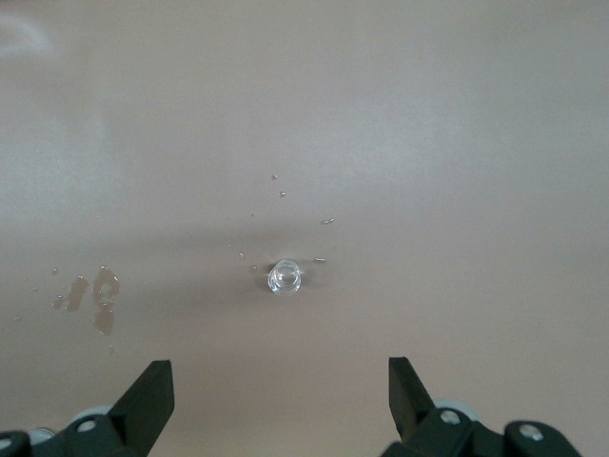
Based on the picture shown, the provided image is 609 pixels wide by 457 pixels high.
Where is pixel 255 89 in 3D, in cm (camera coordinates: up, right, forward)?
(23.1, -8.4, 60.3)

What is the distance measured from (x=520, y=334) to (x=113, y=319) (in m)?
0.722

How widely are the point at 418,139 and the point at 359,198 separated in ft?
0.453

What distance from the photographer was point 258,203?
2.048 ft

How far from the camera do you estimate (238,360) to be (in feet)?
2.154

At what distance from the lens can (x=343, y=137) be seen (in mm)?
612

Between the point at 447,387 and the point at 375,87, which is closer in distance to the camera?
the point at 375,87

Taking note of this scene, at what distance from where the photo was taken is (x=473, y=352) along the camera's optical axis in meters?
0.652

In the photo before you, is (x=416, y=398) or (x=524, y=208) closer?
(x=416, y=398)

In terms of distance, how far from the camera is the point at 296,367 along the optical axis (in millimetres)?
658

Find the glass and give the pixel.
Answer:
(284, 276)

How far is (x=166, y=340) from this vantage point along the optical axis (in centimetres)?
65.3

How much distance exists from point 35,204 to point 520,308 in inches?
33.89

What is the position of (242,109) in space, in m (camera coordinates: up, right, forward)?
(0.200, -0.107, 0.607)

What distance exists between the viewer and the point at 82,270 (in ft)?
2.098

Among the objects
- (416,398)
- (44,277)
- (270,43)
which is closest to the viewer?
(416,398)

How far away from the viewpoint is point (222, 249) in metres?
0.633

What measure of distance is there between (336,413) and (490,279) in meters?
0.365
